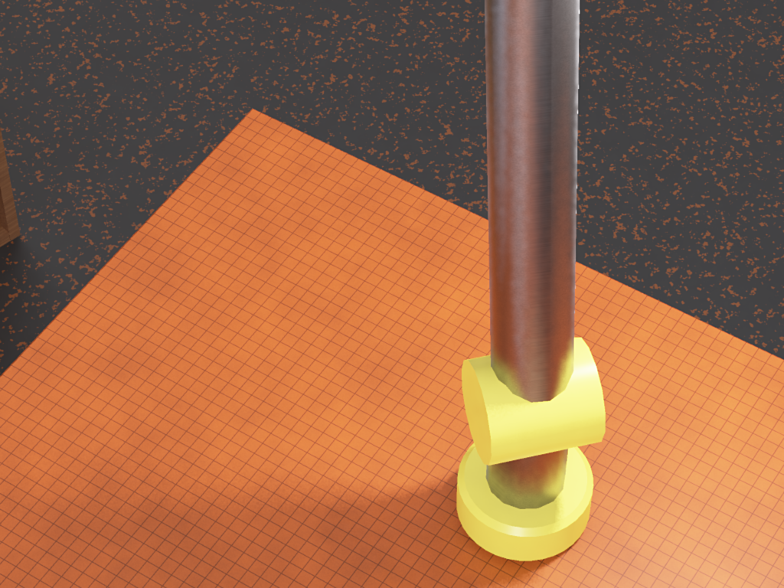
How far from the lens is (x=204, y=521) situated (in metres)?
1.43

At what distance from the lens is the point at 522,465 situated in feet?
4.46

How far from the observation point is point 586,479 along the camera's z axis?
4.628 feet

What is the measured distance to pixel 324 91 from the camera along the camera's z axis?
2674 mm

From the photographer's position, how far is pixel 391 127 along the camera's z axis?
263.7cm

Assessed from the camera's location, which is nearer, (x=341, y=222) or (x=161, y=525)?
(x=161, y=525)

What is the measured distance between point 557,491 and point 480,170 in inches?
48.27

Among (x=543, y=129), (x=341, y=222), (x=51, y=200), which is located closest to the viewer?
(x=543, y=129)

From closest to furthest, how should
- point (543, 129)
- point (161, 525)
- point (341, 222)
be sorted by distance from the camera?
point (543, 129), point (161, 525), point (341, 222)

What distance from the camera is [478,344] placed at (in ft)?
5.00

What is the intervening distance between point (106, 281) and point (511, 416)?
36.8cm

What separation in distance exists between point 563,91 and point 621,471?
35.8 centimetres

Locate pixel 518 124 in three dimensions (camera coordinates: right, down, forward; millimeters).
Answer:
(67, -90, 1191)

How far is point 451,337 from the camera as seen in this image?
152.7 centimetres

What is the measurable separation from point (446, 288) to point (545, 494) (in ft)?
0.71

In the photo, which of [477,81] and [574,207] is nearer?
[574,207]

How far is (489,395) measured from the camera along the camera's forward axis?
4.318 ft

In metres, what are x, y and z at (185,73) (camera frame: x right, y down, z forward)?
(-0.247, -0.264, 2.692)

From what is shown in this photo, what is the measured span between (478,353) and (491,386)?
20.1cm

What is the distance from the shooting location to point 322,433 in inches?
58.08

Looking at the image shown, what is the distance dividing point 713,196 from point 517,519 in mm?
1240

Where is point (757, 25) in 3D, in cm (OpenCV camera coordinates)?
(44.7, -32.8, 275.0)
